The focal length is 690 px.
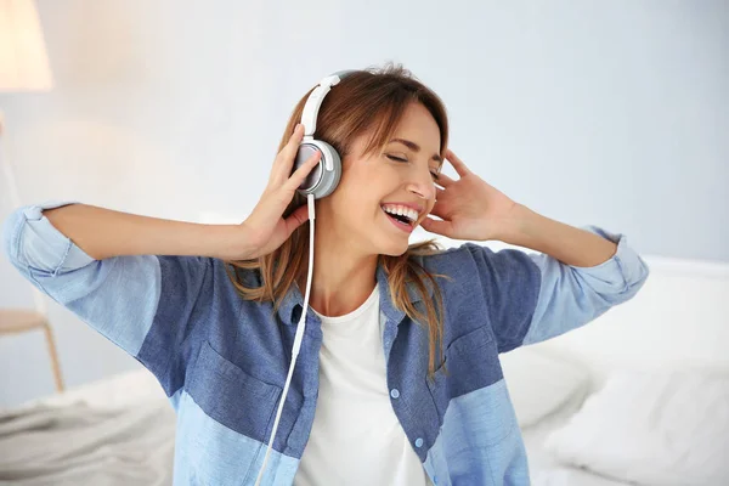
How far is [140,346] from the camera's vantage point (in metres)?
1.01

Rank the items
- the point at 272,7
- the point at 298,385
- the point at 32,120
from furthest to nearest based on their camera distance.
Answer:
the point at 32,120
the point at 272,7
the point at 298,385

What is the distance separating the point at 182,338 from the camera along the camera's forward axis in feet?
3.52

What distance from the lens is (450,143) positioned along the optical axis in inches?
86.0

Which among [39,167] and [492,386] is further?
[39,167]

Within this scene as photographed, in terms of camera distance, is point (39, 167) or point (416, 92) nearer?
point (416, 92)

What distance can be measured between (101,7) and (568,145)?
7.67ft

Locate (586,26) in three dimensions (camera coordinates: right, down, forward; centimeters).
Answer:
(60, -59, 188)

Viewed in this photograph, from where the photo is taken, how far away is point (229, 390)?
42.1 inches

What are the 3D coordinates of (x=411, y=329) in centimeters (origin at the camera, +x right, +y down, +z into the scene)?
(8, 15, 120)

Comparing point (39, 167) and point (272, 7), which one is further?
point (39, 167)

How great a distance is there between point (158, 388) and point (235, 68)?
134 centimetres

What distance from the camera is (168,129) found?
10.2 ft

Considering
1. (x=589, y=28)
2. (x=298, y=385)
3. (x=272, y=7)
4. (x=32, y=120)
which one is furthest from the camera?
(x=32, y=120)

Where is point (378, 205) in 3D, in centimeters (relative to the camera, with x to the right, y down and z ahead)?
(2, -6, 112)

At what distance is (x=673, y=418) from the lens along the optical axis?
5.01ft

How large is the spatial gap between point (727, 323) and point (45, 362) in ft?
10.1

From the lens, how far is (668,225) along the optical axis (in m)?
1.85

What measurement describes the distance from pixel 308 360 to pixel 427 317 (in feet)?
0.73

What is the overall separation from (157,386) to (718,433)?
5.04 ft

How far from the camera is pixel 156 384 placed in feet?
7.03

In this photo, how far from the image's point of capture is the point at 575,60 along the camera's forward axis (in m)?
1.91

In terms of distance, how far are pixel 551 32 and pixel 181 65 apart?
5.52 feet
